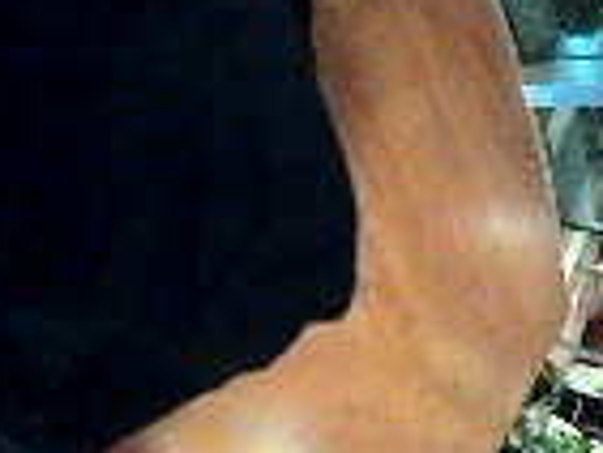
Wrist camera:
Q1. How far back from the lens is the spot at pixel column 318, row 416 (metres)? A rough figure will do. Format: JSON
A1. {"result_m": 0.25}

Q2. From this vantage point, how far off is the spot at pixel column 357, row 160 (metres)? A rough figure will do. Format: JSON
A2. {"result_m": 0.21}

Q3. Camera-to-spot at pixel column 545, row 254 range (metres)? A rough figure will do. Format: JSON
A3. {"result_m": 0.39}

